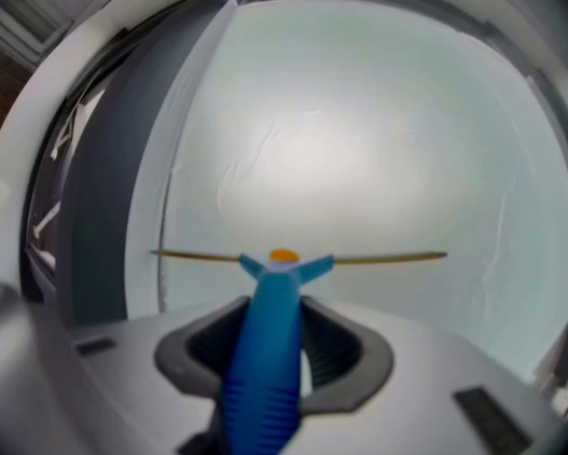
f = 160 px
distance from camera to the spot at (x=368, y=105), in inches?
Roughly 7 in.
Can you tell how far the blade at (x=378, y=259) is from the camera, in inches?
Roughly 6 in.
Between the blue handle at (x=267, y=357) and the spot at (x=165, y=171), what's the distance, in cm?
Roughly 26 cm.
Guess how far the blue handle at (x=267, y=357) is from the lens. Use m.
Roughly 0.07 m.
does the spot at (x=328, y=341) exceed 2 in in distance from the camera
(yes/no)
Yes.
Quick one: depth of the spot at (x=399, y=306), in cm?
Roughly 16 cm.
